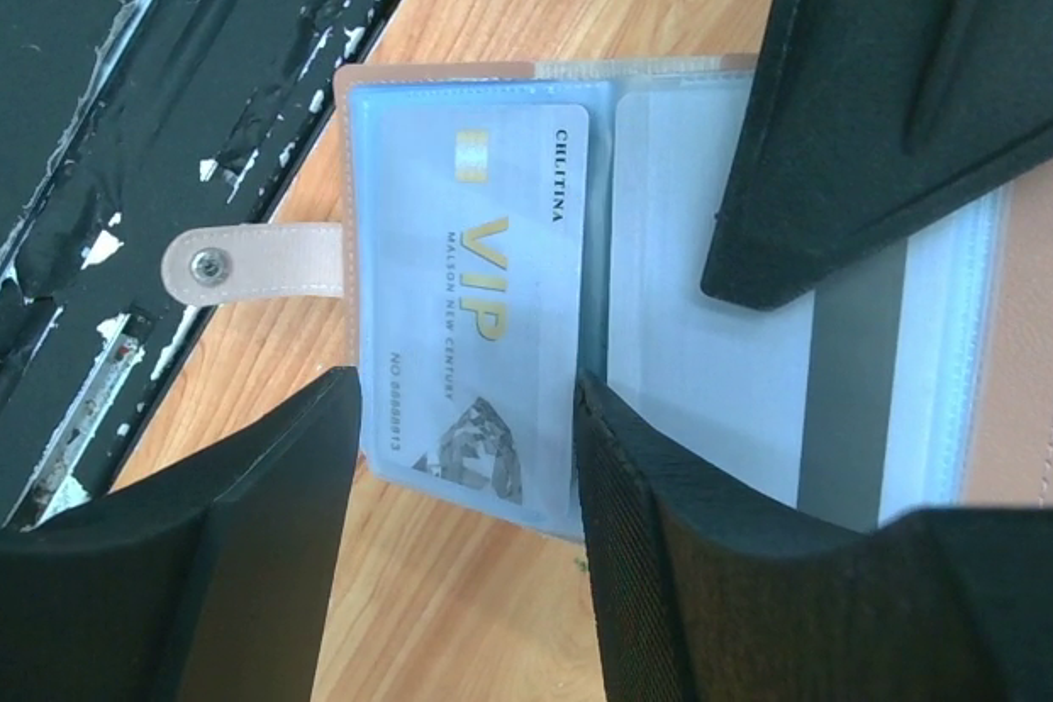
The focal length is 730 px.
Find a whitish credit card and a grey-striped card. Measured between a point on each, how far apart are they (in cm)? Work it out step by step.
Whitish credit card: pixel (472, 228), depth ≈ 15.6 cm
Grey-striped card: pixel (853, 380), depth ≈ 11.9 cm
Offset in the image plane ≈ 6.9 cm
Depth offset = 15.6 - 11.9 = 3.7 cm
Straight-line distance = √(offset in the image plane² + depth offset²) = √(6.9² + 3.7²) = 7.8 cm
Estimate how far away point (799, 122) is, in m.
0.111
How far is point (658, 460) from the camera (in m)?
0.095
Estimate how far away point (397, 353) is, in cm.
17.1
